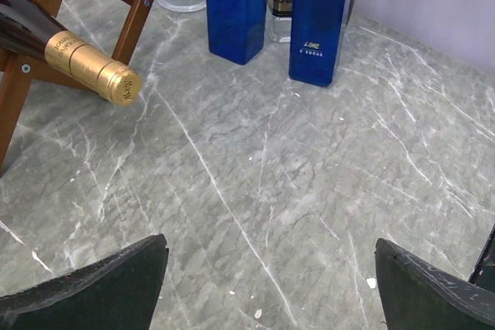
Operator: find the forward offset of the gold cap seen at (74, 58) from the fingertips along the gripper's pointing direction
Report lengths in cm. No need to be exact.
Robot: About 16 centimeters, forward only.
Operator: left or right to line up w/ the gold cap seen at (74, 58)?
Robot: Confirmed: left.
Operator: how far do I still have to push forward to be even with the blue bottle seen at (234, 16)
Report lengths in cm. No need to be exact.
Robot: Approx. 39 centimeters.
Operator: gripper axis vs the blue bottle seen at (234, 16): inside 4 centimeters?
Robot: no
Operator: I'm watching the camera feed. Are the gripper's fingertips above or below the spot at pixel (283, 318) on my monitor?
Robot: In the frame, the gripper's fingertips are above the spot at pixel (283, 318).
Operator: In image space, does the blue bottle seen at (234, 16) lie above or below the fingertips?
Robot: The blue bottle seen at (234, 16) appears above the fingertips in the camera image.
